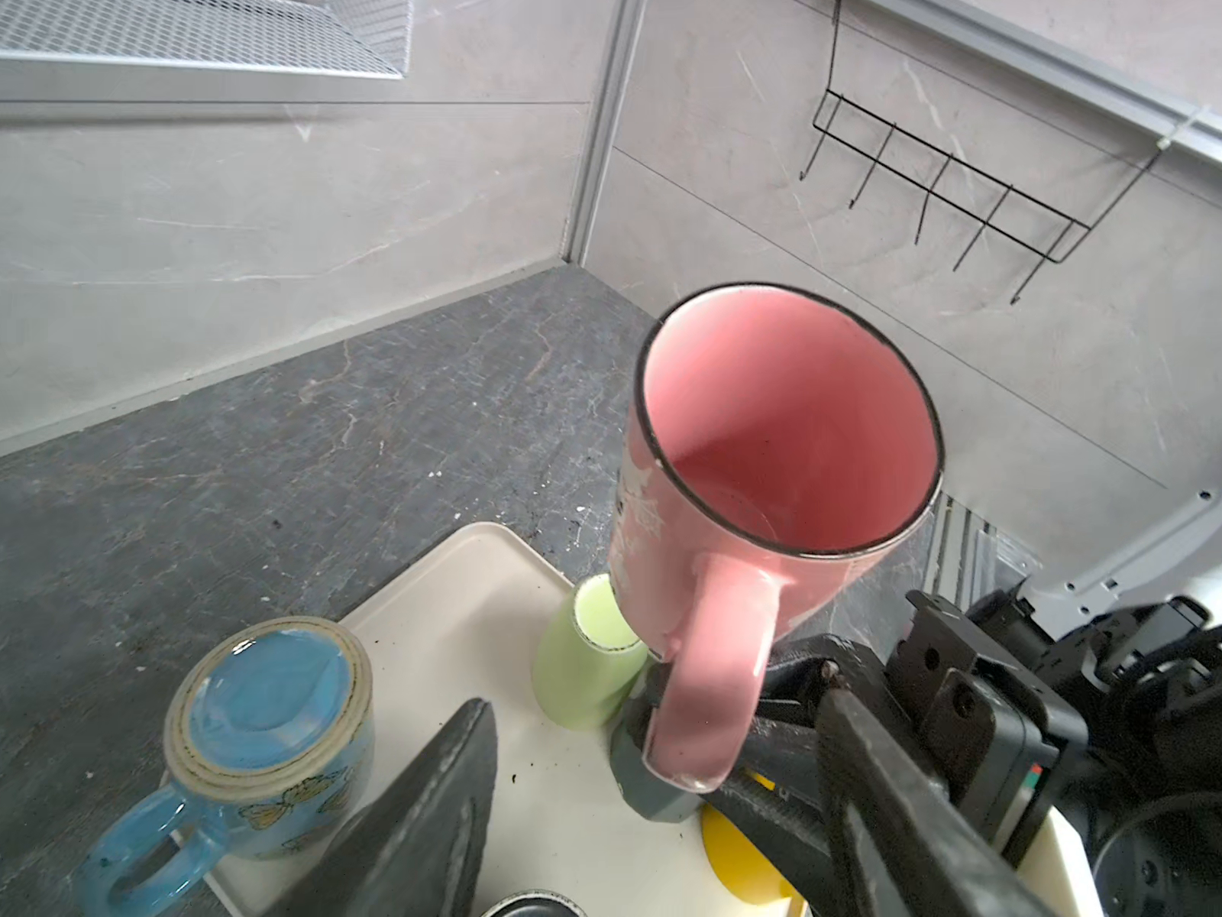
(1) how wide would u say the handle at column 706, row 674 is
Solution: 19 millimeters
